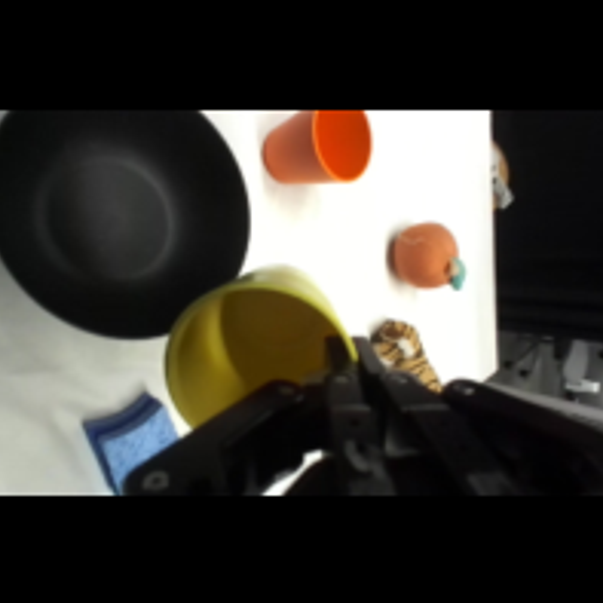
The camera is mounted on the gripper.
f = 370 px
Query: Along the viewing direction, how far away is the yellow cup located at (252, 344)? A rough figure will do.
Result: 20cm
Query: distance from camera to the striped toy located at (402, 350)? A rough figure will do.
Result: 49cm
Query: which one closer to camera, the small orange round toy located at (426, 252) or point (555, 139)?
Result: The small orange round toy located at (426, 252)
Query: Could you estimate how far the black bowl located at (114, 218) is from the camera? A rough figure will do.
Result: 29cm
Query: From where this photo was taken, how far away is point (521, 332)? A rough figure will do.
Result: 106cm
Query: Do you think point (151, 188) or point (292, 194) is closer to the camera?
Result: Point (151, 188)
